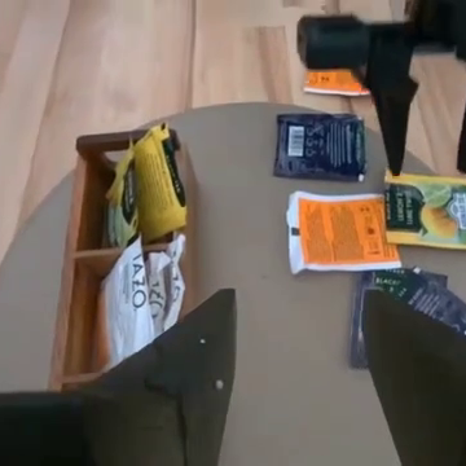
Operator: Say whether the arm needs to shift left or right to align with the yellow-green lemon packet at 438,212.
Robot: right
